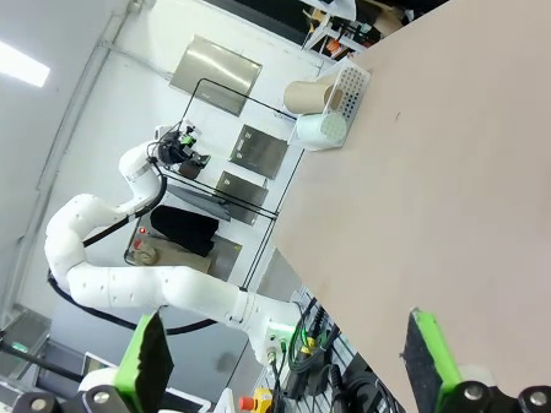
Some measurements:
**What depth would a depth sensor at the camera report for the basket seen at (352, 88)?**
3.3 ft

**Need depth of the spot at (104, 72) from the camera.**
13.9 ft

**What depth would a depth sensor at the camera report for the spot at (273, 164)?**
14.7 ft

**Determine whether the spot at (344, 81) or the spot at (335, 412) is closer to the camera.**
the spot at (335, 412)

